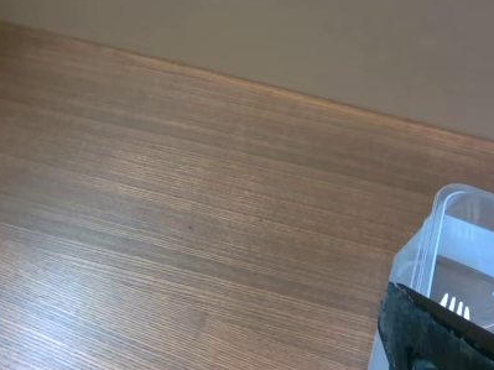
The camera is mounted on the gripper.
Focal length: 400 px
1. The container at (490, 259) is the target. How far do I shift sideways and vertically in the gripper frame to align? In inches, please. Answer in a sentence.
It's 9.8 inches to the right and 5.8 inches down in the gripper's frame.
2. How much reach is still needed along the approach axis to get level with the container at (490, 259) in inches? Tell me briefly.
7.5 inches ahead.
